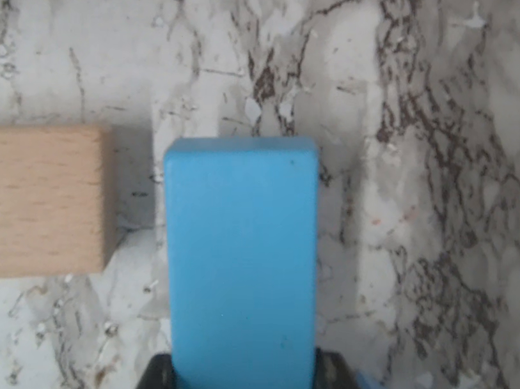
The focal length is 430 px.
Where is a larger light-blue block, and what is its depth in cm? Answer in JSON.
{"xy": [238, 184], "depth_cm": 8.2}
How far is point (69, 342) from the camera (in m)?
0.105
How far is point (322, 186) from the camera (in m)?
0.110
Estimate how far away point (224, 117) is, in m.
0.107
